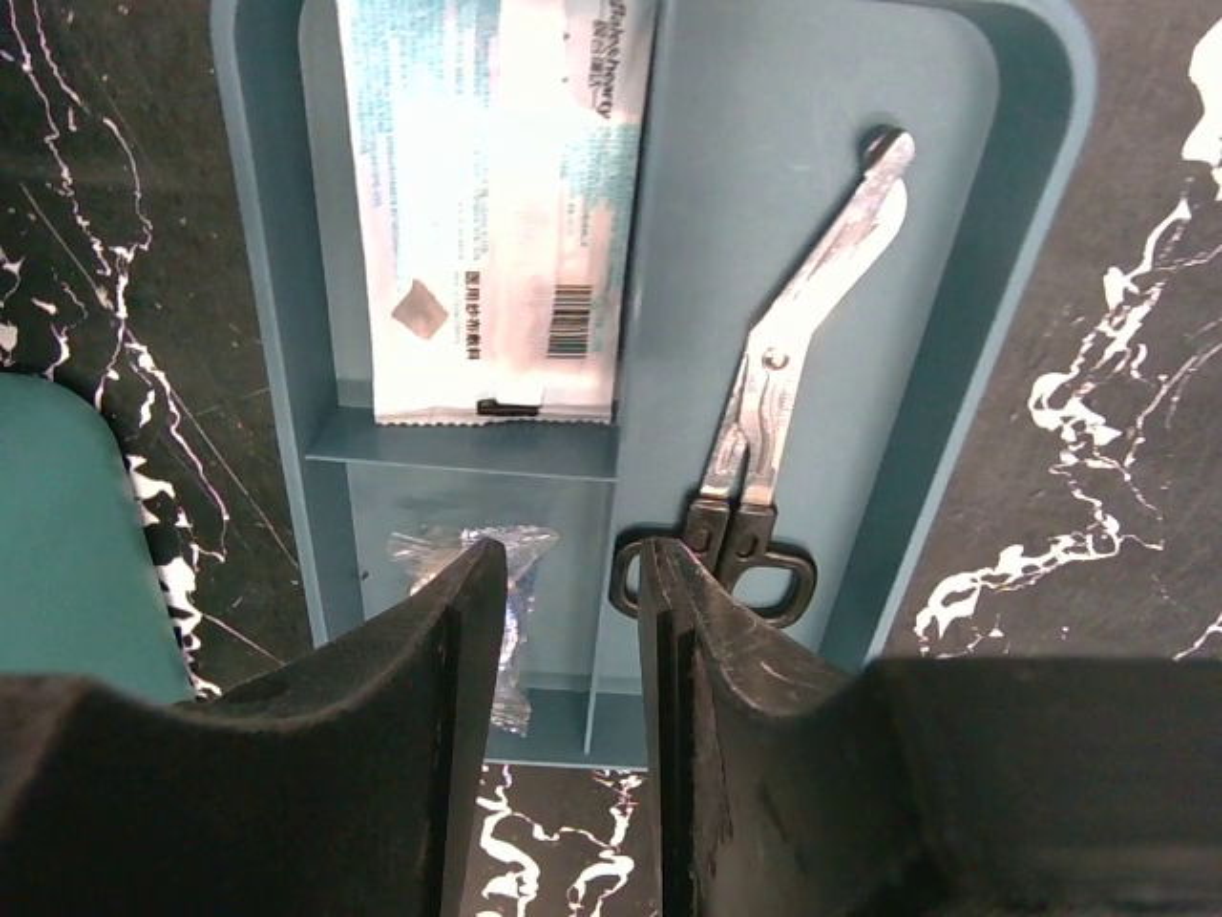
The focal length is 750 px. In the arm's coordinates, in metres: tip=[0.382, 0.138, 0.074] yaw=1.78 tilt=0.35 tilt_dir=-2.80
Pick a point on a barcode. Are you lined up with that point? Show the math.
Barcode: at (575, 297)
Going straight down, the gripper lands at: (583, 445)
Error right in the image: about -0.002 m
Error up in the image: about 0.035 m
Image right, in the arm's axes = (cos(yaw), sin(yaw)) = (cos(1.78), sin(1.78)) = (-0.208, 0.978)
Image up, in the arm's axes = (-sin(yaw), cos(yaw)) = (-0.978, -0.208)
Move = error right * image right + error up * image up = -0.002 * (-0.208, 0.978) + 0.035 * (-0.978, -0.208) = (-0.034, -0.009) m
New position = tip + move = (0.382, 0.138) + (-0.034, -0.009) = (0.348, 0.129) m
Length of the move = sqrt((-0.034)^2 + (-0.009)^2) = 0.035 m
Lined up (within 0.02 m)? 0.035 >= 0.02, so no
